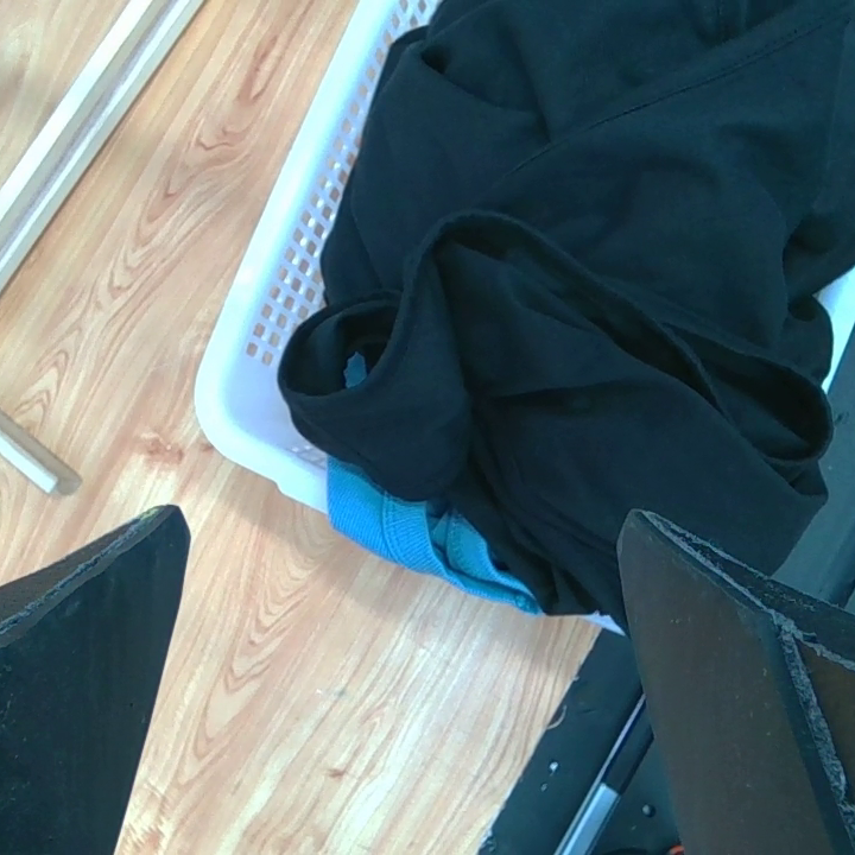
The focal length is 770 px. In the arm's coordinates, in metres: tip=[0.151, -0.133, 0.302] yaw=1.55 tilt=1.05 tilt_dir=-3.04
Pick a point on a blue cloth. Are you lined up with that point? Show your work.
Blue cloth: pixel (419, 536)
Going straight down, the gripper lands at: (492, 550)
Error right in the picture ~ -0.030 m
Error up in the picture ~ 0.006 m
Picture right, in the arm's axes = (cos(yaw), sin(yaw)) = (cos(1.55), sin(1.55)) = (0.021, 1.000)
Picture up, in the arm's axes = (-sin(yaw), cos(yaw)) = (-1.000, 0.021)
Move = error right * picture right + error up * picture up = -0.030 * (0.021, 1.000) + 0.006 * (-1.000, 0.021) = (-0.007, -0.030) m
New position = tip + move = (0.151, -0.133) + (-0.007, -0.030) = (0.144, -0.163) m
Distance to move = sqrt((-0.007)**2 + (-0.030)**2) = 0.031 m
Lined up (within 0.02 m)? 0.031 >= 0.02, so no
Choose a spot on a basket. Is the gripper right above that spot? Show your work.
Basket: pixel (277, 286)
Going straight down, the gripper lands at: (492, 550)
Error right in the picture ~ -0.113 m
Error up in the picture ~ 0.133 m
Picture right, in the arm's axes = (cos(yaw), sin(yaw)) = (cos(1.55), sin(1.55)) = (0.021, 1.000)
Picture up, in the arm's axes = (-sin(yaw), cos(yaw)) = (-1.000, 0.021)
Move = error right * picture right + error up * picture up = -0.113 * (0.021, 1.000) + 0.133 * (-1.000, 0.021) = (-0.135, -0.110) m
New position = tip + move = (0.151, -0.133) + (-0.135, -0.110) = (0.016, -0.243) m
Distance to move = sqrt((-0.135)**2 + (-0.110)**2) = 0.174 m
Lined up (within 0.02 m)? 0.174 >= 0.02, so no
